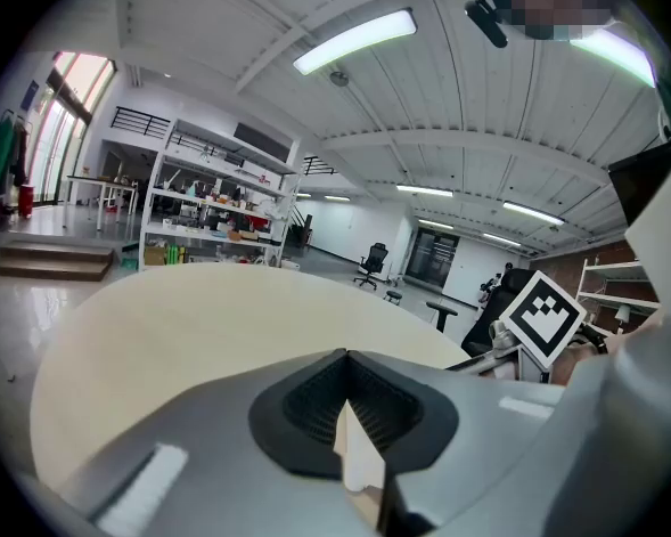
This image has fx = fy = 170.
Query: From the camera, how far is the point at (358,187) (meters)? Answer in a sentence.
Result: Along the camera's viewing axis, the point at (358,187) is 4.525 meters out.
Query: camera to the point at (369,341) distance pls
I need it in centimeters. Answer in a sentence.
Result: In this image, the depth of the point at (369,341) is roughly 42.7 centimeters.
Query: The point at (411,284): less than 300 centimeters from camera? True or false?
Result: false
